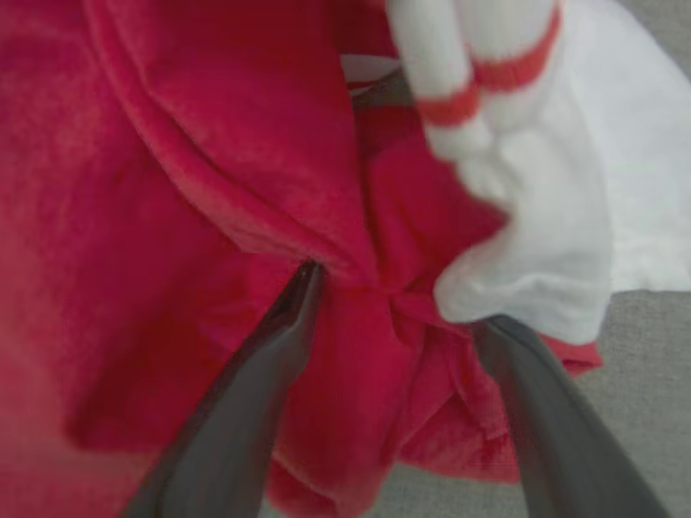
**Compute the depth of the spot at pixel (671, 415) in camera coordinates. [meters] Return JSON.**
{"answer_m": 0.095}

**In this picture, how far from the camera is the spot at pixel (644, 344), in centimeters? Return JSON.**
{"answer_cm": 9.8}

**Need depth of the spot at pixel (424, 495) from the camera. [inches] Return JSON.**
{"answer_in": 4.2}

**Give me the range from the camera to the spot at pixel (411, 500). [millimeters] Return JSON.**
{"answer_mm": 108}

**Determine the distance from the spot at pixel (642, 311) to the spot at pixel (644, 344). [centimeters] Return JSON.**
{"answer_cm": 1.0}

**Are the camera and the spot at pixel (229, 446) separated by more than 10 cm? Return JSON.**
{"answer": false}

